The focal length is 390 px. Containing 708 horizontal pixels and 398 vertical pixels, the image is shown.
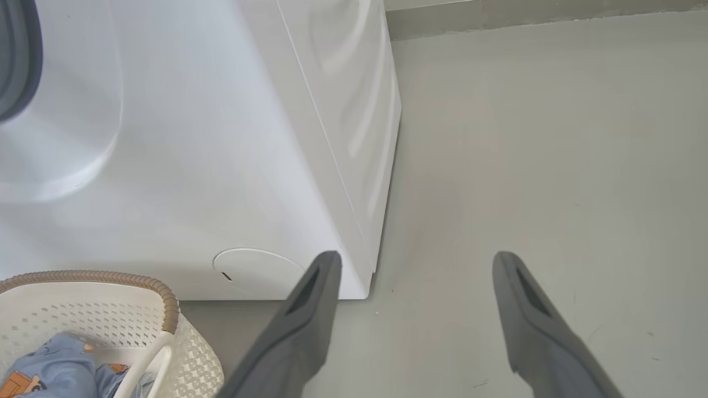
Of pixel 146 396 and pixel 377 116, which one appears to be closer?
pixel 146 396

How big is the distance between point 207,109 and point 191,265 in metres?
0.225

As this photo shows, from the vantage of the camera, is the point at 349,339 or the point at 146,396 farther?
the point at 349,339

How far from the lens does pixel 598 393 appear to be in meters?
0.061

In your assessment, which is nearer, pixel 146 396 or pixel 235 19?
pixel 235 19

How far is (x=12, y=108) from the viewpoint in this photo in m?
0.327

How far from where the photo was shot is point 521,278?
91 millimetres

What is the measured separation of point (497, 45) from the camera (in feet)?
2.724

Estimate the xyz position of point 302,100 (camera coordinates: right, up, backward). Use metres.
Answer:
(-0.036, 0.071, -0.288)

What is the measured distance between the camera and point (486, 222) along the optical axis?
496mm

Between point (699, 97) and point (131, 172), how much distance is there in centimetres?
78.2

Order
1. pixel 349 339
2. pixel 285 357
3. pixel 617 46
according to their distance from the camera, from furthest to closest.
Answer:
pixel 617 46 → pixel 349 339 → pixel 285 357

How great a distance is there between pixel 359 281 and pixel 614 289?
276 mm

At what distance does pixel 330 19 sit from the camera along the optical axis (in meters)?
0.349

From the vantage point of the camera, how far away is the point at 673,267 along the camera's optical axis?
382 mm

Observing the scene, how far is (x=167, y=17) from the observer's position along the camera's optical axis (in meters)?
0.227

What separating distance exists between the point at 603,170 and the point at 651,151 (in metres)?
0.080

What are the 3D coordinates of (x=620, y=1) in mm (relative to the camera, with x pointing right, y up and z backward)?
(596, 446, -795)

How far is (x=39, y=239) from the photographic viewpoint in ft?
1.455

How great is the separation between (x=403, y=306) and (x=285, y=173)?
0.747 ft

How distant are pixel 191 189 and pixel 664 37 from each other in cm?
90.6

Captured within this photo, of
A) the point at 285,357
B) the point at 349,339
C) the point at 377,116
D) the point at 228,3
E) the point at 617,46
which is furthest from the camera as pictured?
the point at 617,46

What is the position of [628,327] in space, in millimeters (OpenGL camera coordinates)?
(275, -130, -356)
